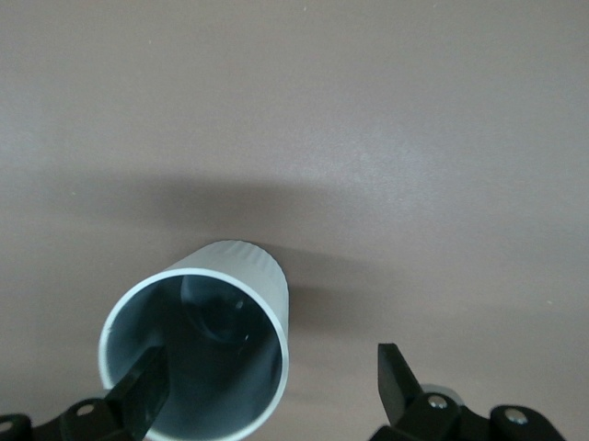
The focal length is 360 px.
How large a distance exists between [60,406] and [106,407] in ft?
0.639

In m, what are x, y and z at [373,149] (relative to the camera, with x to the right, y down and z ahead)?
(0.049, -0.046, 0.227)

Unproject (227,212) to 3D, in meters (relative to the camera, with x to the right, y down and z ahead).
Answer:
(-0.045, -0.006, 0.233)

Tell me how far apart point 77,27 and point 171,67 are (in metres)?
0.063

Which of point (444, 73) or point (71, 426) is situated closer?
point (71, 426)

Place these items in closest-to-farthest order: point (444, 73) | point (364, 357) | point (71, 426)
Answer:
point (71, 426), point (444, 73), point (364, 357)

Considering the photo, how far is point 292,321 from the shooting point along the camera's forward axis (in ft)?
0.791

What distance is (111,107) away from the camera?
22.6 centimetres

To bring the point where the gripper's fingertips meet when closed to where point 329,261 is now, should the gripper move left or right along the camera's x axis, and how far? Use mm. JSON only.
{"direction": "right", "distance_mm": 32}

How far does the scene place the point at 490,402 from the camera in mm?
246

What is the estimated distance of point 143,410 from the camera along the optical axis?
0.125 metres

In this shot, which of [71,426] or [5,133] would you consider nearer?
[71,426]

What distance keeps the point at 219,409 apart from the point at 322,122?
0.560 feet

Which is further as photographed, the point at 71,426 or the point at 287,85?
the point at 287,85

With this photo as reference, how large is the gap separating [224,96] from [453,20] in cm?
15.0

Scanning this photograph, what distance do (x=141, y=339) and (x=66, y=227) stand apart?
113 mm

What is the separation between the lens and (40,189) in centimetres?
23.2

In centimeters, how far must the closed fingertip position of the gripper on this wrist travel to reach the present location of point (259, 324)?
7.1

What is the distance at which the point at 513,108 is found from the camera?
223 mm

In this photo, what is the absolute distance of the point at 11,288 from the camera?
24.0 cm

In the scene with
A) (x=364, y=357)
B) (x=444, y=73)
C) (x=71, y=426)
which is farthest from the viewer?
(x=364, y=357)

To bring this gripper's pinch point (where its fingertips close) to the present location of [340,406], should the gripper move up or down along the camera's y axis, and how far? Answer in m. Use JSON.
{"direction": "down", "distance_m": 0.069}

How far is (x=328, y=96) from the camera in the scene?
0.224m

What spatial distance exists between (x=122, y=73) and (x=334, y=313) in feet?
0.679

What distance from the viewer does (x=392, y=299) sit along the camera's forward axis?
0.238 m

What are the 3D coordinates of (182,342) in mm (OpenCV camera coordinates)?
(-67, 70, 207)

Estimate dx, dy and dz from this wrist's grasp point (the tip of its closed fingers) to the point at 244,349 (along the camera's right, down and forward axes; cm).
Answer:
(-2.2, 2.1, 6.1)
